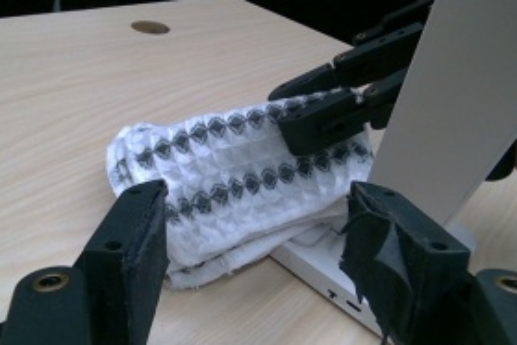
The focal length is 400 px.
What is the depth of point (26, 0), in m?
1.698
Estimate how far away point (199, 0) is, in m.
0.655
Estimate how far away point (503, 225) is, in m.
0.311
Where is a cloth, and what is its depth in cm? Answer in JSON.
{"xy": [230, 177], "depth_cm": 20.9}
